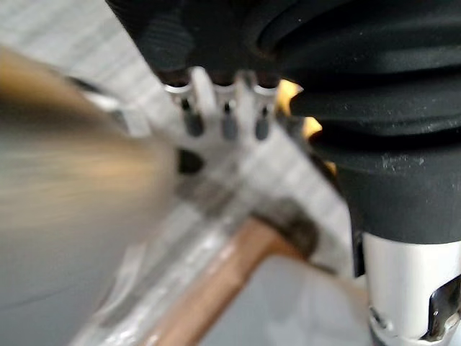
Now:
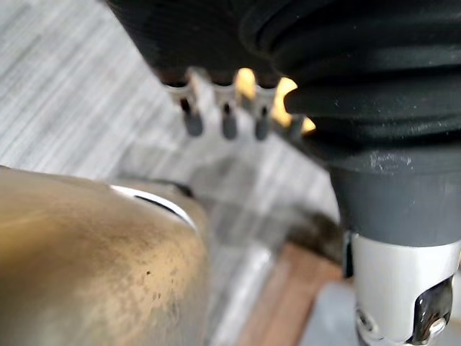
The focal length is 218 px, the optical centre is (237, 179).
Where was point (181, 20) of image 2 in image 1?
on the gripper
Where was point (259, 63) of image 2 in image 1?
on the gripper
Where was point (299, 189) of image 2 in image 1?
[276, 170]
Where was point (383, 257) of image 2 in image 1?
on the gripper
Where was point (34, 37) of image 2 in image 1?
out of view
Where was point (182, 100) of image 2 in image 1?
on the gripper
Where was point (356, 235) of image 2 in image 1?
on the gripper
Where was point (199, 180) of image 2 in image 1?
[177, 131]
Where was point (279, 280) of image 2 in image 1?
[231, 251]
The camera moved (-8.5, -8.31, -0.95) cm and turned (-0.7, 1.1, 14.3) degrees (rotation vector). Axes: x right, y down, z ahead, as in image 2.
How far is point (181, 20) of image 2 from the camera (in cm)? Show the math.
Match in image 1: it moves with the camera, so can't triangulate
Depth by eye ≈ 6.3 cm
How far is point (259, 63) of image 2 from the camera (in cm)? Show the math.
Match in image 1: it moves with the camera, so can't triangulate
Depth by eye ≈ 8.8 cm
